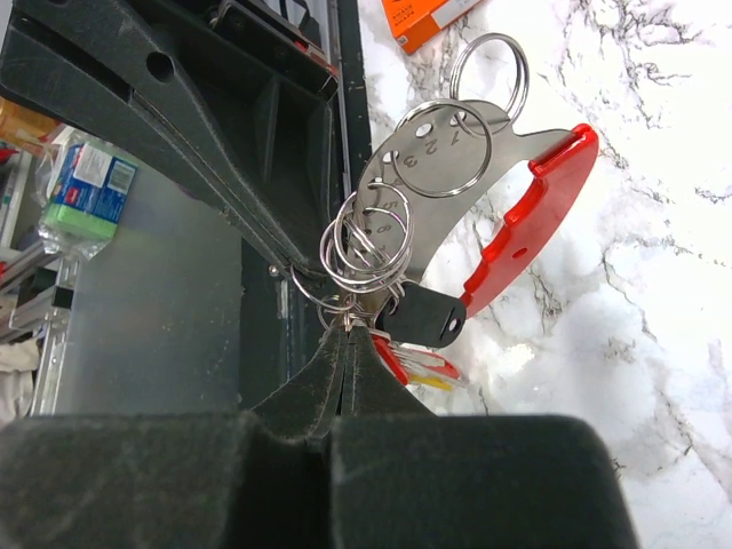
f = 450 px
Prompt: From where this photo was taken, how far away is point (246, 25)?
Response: The camera is 0.156m from point (246, 25).

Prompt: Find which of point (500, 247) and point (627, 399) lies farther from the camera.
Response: My answer is point (627, 399).

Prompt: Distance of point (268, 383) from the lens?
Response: Somewhere near 0.380m.

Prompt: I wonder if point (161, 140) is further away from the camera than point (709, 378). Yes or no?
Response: No

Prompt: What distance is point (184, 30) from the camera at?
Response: About 0.148m from the camera.

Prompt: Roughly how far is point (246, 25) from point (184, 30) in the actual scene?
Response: Somewhere around 0.021m.

